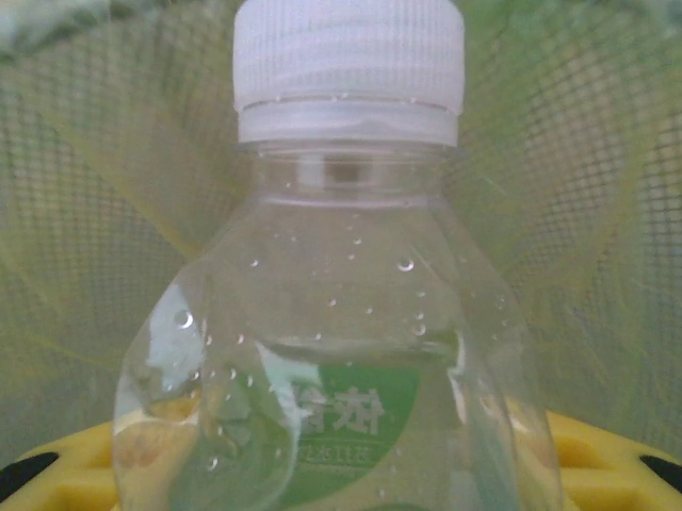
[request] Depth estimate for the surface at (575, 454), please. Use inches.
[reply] 2.7 in
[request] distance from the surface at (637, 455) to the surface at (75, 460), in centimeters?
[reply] 8.5 cm
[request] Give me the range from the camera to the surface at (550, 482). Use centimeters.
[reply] 5.7 cm
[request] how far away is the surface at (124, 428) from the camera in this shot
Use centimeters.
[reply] 6.8 cm
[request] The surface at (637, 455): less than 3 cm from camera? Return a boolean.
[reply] false
